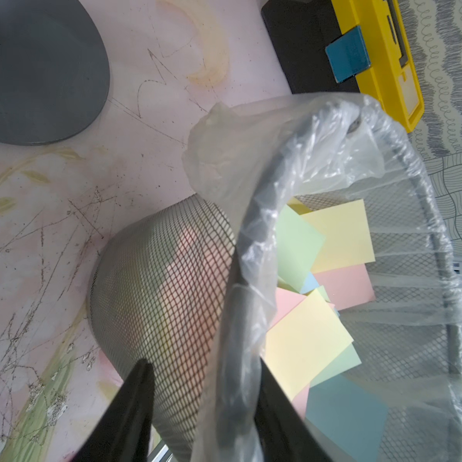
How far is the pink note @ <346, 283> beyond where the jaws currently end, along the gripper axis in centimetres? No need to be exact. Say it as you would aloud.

Twelve centimetres.

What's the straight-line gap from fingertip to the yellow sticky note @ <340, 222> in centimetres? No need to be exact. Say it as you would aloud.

Seventeen centimetres.

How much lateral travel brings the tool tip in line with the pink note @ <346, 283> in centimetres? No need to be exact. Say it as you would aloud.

Thirteen centimetres right.

